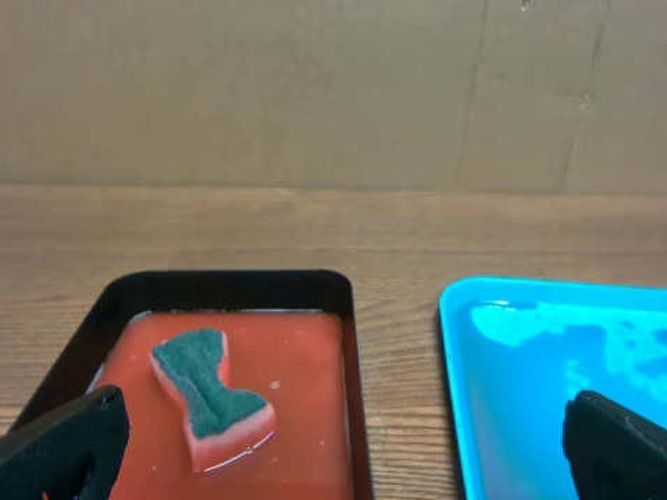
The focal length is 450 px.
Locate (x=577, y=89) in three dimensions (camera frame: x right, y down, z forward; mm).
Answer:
(304, -200, 549)

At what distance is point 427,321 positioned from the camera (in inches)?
14.83

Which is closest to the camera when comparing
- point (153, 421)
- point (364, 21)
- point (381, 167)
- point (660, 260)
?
point (153, 421)

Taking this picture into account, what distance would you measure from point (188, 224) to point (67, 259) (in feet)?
0.410

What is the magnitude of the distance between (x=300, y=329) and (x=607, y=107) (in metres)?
0.490

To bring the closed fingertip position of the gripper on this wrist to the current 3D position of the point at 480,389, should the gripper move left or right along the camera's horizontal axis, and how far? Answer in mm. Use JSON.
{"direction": "right", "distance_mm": 100}

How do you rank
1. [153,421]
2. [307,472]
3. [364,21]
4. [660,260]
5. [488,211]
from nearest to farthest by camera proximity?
[307,472]
[153,421]
[660,260]
[364,21]
[488,211]

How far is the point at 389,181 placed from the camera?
0.612m

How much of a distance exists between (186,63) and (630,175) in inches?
23.53

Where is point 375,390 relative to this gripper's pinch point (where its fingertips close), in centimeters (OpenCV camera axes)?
(2.8, 6.4, 21.7)

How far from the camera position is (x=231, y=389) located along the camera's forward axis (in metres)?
0.281

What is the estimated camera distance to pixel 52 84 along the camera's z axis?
55.4 centimetres

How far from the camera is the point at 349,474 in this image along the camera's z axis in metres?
0.256

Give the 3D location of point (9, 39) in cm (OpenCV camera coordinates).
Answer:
(-37.5, -24.4, 53.0)

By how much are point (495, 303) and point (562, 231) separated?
0.190 m

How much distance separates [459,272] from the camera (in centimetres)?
43.9

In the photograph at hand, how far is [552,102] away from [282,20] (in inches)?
13.56

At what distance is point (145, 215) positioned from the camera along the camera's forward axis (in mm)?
541

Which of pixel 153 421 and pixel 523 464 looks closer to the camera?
pixel 523 464

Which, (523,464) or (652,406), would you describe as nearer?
(523,464)

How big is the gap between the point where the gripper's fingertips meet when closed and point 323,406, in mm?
212

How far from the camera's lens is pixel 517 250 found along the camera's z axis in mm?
476

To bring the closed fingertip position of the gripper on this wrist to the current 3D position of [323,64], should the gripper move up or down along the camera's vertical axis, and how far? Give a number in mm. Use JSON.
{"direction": "up", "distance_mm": 256}

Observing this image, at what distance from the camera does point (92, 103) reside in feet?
1.855

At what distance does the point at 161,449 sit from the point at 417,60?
48.1 centimetres

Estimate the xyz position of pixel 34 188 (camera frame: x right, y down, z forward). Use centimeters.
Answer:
(-39.6, -8.2, 60.6)
